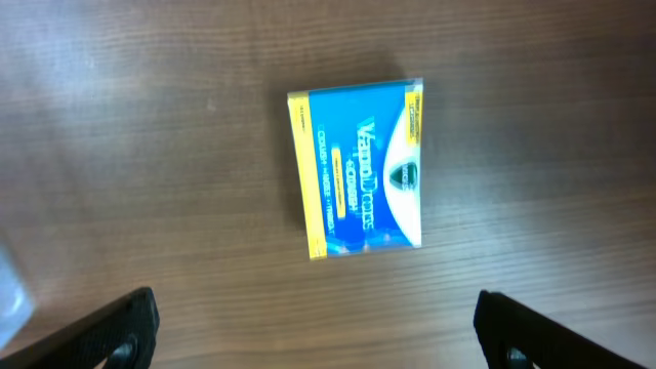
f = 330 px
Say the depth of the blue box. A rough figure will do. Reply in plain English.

The depth of the blue box is 20 cm.

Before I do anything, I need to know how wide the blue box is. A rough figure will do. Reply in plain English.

Measured across, the blue box comes to 8 cm.

